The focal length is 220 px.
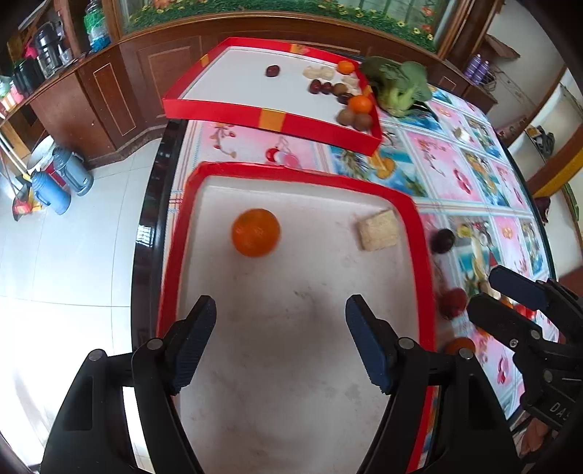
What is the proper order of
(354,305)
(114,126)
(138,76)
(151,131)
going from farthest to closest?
(151,131), (114,126), (138,76), (354,305)

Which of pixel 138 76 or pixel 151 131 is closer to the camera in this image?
pixel 138 76

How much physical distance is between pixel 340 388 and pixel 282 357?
2.15 inches

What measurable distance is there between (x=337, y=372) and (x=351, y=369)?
0.041ft

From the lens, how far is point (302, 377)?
143mm

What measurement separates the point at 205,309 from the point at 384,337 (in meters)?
0.079

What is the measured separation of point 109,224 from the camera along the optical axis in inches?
36.86

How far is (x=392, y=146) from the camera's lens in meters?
0.261

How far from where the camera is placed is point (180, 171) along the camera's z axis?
19.6cm

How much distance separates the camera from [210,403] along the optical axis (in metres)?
0.125

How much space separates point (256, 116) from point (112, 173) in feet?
4.389

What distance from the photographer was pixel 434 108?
1.129 feet

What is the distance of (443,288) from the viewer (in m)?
0.191

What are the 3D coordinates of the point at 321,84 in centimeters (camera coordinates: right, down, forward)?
(5.9, -22.5, 26.7)

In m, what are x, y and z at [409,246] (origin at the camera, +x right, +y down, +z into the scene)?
(0.125, 0.007, 0.192)

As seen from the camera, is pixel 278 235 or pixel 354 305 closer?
pixel 354 305

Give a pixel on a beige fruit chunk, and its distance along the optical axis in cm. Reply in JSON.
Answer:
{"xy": [377, 230], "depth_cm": 16.8}

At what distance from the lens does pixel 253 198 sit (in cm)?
19.4

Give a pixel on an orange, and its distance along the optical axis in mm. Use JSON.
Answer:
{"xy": [256, 232], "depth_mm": 149}
